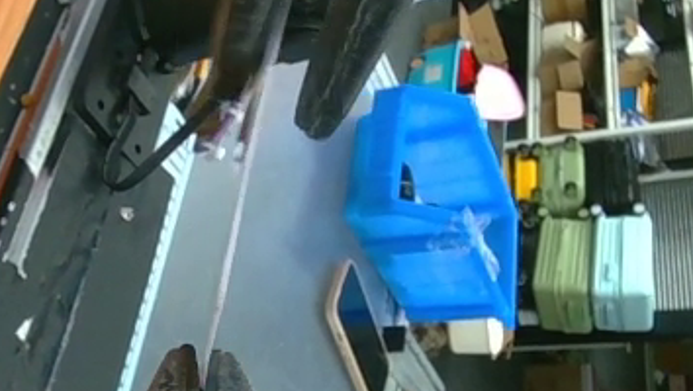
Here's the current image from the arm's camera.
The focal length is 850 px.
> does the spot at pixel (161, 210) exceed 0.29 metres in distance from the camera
Yes.
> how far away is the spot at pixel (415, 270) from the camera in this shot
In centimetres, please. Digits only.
87.0
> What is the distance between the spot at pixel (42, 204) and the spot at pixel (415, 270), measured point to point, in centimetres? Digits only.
50.3
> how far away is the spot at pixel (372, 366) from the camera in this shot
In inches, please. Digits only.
32.6
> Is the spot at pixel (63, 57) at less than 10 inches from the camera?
No.
